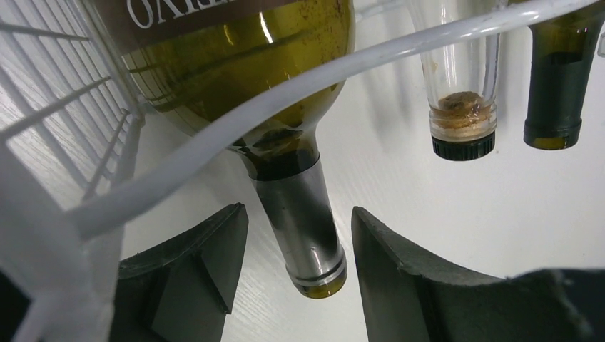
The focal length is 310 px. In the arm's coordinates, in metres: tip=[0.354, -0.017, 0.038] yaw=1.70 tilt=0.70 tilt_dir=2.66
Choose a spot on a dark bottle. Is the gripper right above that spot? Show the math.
Dark bottle: pixel (566, 35)
Going straight down, the gripper lands at: (296, 208)
Offset right in the picture ≈ 0.154 m
Offset up in the picture ≈ 0.081 m
Picture right, in the arm's axes = (cos(yaw), sin(yaw)) = (cos(1.70), sin(1.70)) = (-0.129, 0.992)
Picture up, in the arm's axes = (-sin(yaw), cos(yaw)) = (-0.992, -0.129)
Move = offset right × picture right + offset up × picture up = 0.154 × (-0.129, 0.992) + 0.081 × (-0.992, -0.129) = (-0.100, 0.142) m
Target = tip + move = (0.354, -0.017) + (-0.100, 0.142) = (0.254, 0.125) m
Length of the move = √((-0.100)² + 0.142²) = 0.174 m
Lined up (within 0.02 m)? 0.174 ≥ 0.02, so no
